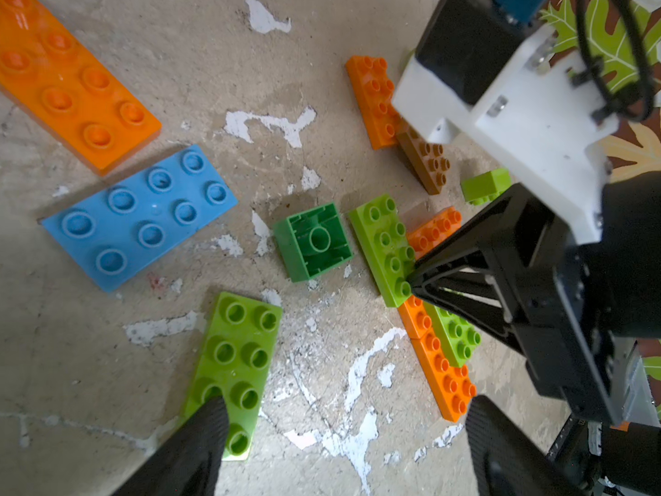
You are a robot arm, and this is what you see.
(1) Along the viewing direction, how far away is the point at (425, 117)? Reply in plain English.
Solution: Along the camera's viewing axis, the point at (425, 117) is 12.0 cm out.
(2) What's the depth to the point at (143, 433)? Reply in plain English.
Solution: Seen from the camera, the point at (143, 433) lies at a depth of 12.9 cm.
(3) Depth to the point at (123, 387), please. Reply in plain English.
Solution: The point at (123, 387) is at a depth of 12.8 cm.
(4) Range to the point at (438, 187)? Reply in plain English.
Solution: From the viewpoint of this photo, the point at (438, 187) is 24.5 cm away.
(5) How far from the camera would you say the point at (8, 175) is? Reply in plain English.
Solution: From the viewpoint of this photo, the point at (8, 175) is 11.9 cm away.
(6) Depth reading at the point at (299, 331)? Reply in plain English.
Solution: The camera sees the point at (299, 331) at a depth of 17.2 cm.
